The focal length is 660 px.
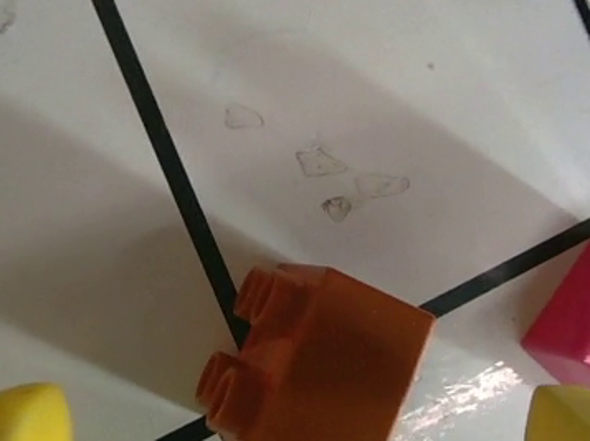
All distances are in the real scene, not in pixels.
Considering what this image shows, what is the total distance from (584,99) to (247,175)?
0.079m

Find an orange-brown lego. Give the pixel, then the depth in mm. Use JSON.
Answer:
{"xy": [314, 387], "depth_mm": 95}

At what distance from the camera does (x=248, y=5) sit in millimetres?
126

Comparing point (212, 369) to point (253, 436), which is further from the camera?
point (212, 369)

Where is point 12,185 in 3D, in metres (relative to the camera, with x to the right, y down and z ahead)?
(-0.050, -0.006, 0.114)

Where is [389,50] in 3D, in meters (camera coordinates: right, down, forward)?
(0.019, -0.035, 0.134)

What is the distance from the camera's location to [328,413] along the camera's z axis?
0.311ft

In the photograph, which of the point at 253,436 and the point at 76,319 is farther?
the point at 76,319

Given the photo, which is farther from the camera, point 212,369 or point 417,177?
point 417,177

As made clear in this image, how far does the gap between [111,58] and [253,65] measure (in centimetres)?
2.7

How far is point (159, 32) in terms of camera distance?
122 mm

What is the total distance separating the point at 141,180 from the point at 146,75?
0.79 inches

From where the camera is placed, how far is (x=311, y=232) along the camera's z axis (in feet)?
0.419

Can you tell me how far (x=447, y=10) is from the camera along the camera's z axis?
0.138 m

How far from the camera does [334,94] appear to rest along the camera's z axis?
0.130 meters

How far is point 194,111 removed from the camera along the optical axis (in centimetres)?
12.3

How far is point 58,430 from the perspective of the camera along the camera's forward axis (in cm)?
9.3
